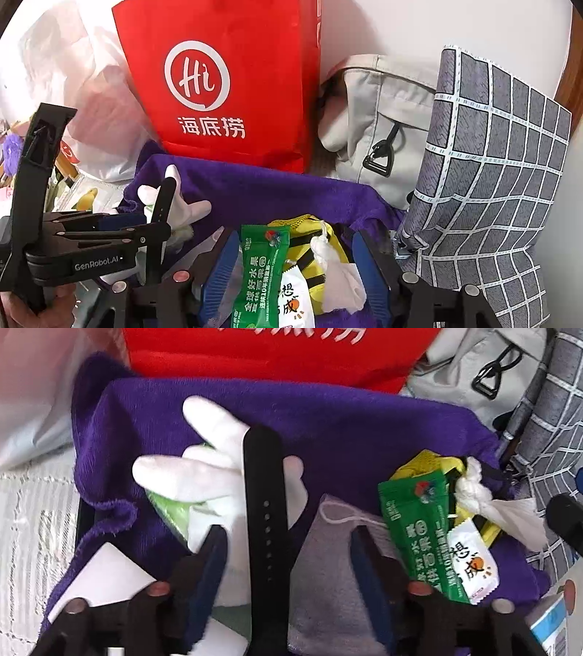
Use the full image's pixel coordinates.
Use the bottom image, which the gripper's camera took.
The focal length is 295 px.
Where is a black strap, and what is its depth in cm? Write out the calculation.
Pixel: (264, 537)
Edge pixels: (248, 544), (290, 543)
Apparent size = √((290 - 248)² + (544 - 543)²) = 42 px
Real size ≈ 2.0 cm
Distance = focal length · real size / apparent size = 295 · 2.0 / 42 = 14.0 cm
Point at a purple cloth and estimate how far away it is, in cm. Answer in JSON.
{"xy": [342, 431], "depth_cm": 23.1}
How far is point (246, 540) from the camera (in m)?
0.135
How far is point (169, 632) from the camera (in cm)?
6.3
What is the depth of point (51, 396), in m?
0.145
